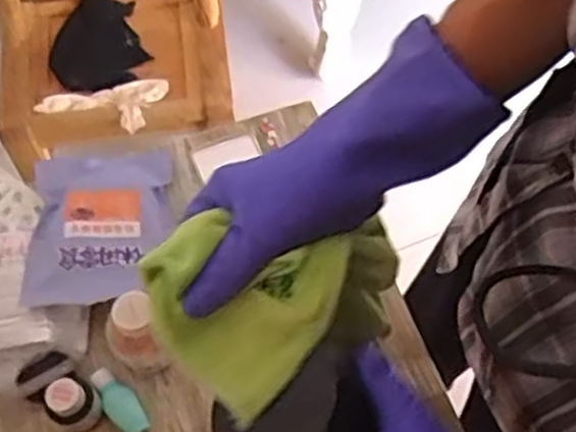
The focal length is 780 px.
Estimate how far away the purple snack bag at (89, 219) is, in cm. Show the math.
Endpoints: (92, 154), (92, 305)
Physical size ≈ 16.9 cm
Size in the image = 305 - 154 = 151 px
Depth = focal length × physical size / size in the image = 780 × 16.9 / 151 = 87.3 cm
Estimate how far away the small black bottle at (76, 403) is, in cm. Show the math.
Endpoints: (43, 403), (101, 403)
Physical size ≈ 5.5 cm
Size in the image = 101 - 43 = 58 px
Depth = focal length × physical size / size in the image = 780 × 5.5 / 58 = 74.0 cm
